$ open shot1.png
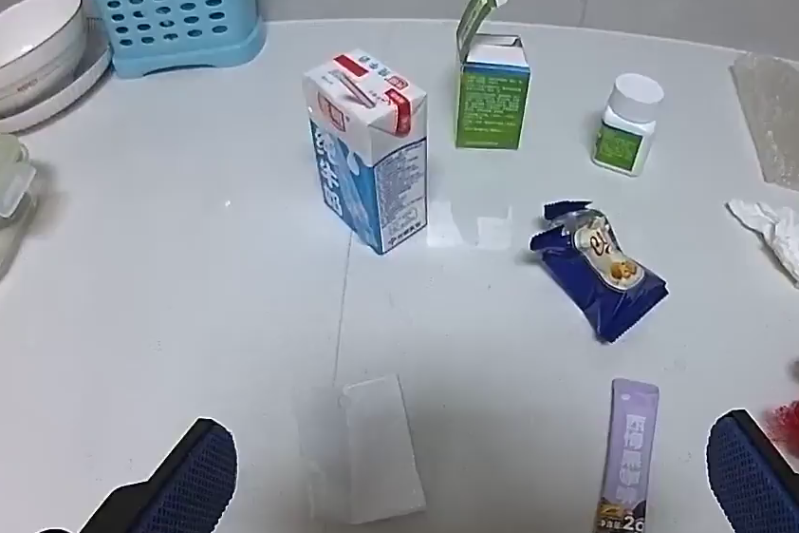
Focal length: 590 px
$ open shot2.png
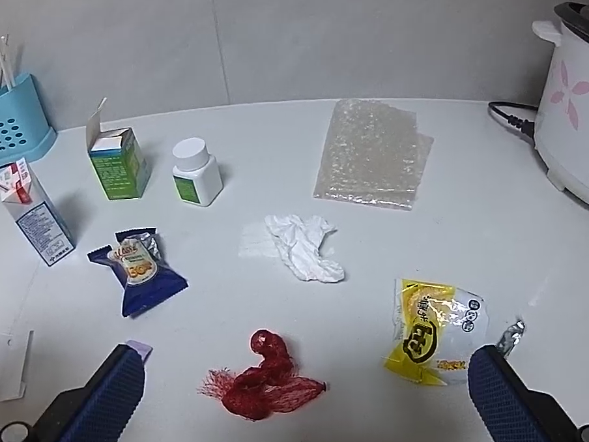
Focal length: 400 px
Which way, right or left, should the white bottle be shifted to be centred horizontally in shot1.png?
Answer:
Left
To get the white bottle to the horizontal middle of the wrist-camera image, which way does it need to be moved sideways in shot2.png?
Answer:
Right
